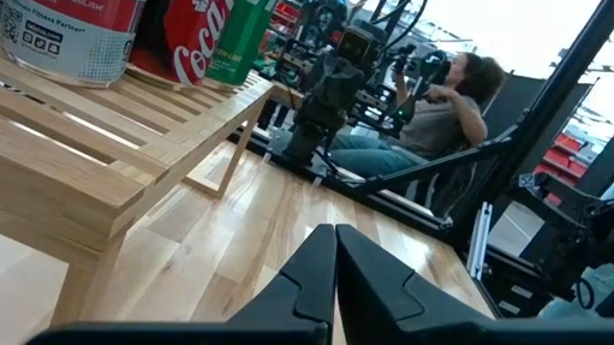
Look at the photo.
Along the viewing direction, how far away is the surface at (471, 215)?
771 millimeters

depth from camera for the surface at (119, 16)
186 millimeters

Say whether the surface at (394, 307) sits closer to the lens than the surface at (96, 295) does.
Yes

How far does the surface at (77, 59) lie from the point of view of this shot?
182 millimeters

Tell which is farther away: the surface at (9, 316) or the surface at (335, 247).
The surface at (9, 316)

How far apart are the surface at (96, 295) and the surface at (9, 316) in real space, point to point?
161 millimeters

